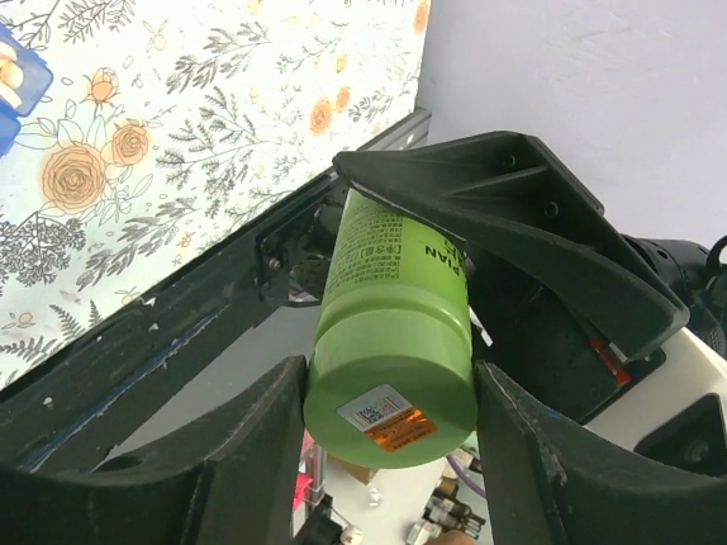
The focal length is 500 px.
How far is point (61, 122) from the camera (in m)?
0.269
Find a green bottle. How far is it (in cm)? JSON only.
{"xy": [389, 404], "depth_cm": 13.3}
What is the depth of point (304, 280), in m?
0.205
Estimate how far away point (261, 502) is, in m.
0.097
